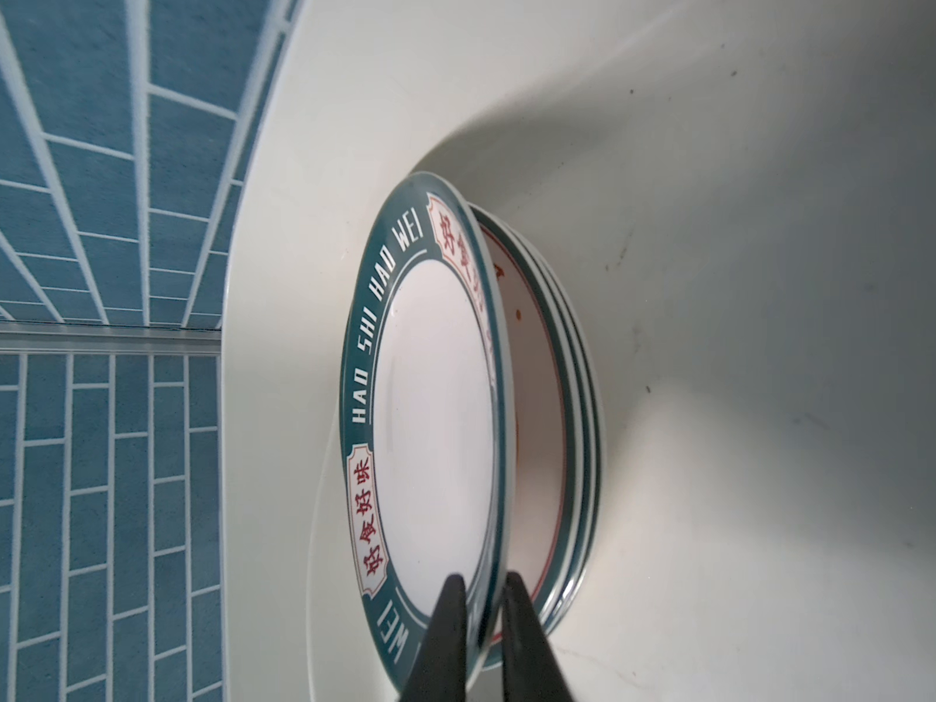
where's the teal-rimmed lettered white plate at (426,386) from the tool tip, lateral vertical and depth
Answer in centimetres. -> 2.0cm left, 0.2cm up and 9.0cm forward
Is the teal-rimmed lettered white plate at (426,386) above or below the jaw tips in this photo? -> above
